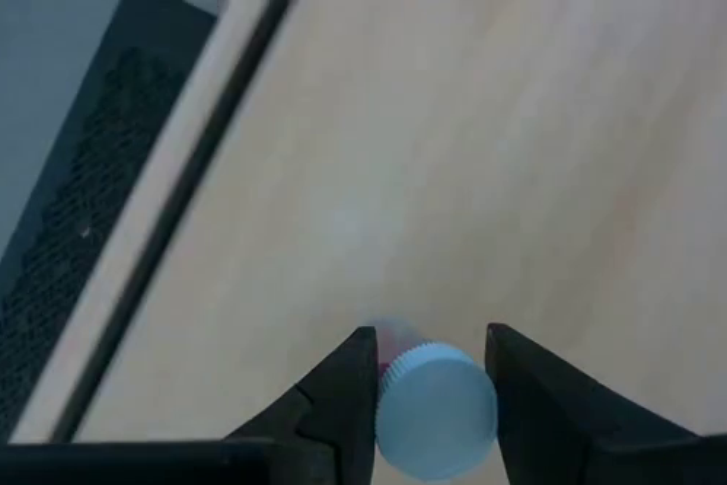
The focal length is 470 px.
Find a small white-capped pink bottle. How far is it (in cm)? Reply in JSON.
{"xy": [434, 411], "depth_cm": 9.3}
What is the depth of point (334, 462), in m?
0.066
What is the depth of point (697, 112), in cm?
15.7
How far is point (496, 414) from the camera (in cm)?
9.3
